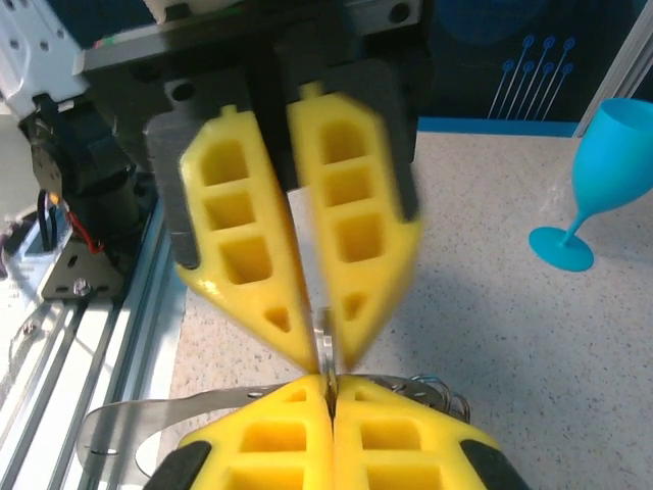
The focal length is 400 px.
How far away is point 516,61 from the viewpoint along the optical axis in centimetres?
66.6

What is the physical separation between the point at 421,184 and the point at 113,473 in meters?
0.46

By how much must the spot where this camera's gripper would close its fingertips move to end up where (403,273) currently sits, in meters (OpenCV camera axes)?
(0.016, -0.029, 0.001)

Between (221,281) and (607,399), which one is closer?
(221,281)

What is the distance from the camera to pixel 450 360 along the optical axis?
1.154 ft

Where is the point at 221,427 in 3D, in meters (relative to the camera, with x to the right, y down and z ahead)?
(-0.018, 0.031, 0.068)

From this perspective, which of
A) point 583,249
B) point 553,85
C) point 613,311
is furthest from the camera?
point 553,85

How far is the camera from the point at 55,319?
34.3cm

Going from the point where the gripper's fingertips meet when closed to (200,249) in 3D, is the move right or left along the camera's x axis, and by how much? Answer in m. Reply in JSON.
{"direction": "left", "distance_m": 0.031}

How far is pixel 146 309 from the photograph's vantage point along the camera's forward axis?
0.37m

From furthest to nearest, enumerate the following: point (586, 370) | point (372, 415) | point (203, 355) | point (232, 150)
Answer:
point (586, 370), point (203, 355), point (232, 150), point (372, 415)

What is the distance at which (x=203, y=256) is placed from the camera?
9.2 cm

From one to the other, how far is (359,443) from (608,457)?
34.3 cm

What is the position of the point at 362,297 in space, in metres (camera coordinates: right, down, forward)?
(0.008, 0.011, 0.092)

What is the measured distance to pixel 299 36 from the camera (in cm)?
10.1

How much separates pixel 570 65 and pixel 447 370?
625 mm

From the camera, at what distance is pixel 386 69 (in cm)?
9.7

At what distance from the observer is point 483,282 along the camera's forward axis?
1.389ft

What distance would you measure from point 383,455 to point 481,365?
1.065ft

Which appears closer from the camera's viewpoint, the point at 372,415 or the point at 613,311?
the point at 372,415

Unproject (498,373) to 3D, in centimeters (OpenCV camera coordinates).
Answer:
(14.9, 10.8, 34.7)

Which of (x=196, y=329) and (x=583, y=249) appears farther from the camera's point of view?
(x=583, y=249)

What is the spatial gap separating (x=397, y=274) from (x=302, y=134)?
4.0cm

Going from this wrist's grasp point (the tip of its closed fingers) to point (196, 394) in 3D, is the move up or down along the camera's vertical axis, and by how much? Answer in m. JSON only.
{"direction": "down", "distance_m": 0.078}

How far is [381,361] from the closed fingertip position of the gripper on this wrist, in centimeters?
26.3

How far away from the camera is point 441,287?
16.26 inches

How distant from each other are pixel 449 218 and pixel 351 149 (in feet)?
1.38
